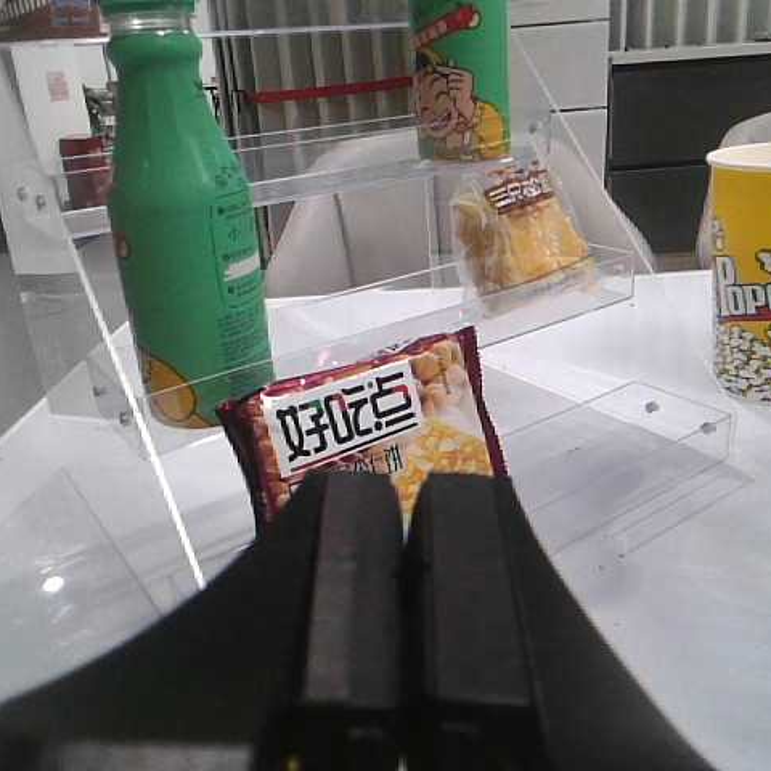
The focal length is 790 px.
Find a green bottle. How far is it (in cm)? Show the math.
Position in the image: (183, 241)
Endpoints: (110, 222), (251, 195)
Apparent size = √((251 − 110)² + (222 − 195)²) = 144 px
Real size ≈ 6.4 cm
Distance from the camera = focal length × real size ÷ apparent size = 790 × 6.4 ÷ 144 = 35.1 cm
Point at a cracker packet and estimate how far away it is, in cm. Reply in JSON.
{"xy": [371, 426], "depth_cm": 37.4}
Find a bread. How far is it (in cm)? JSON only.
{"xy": [521, 233], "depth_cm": 49.4}
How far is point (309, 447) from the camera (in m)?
0.356
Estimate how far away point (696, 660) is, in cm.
35.8
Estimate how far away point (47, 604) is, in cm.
43.0
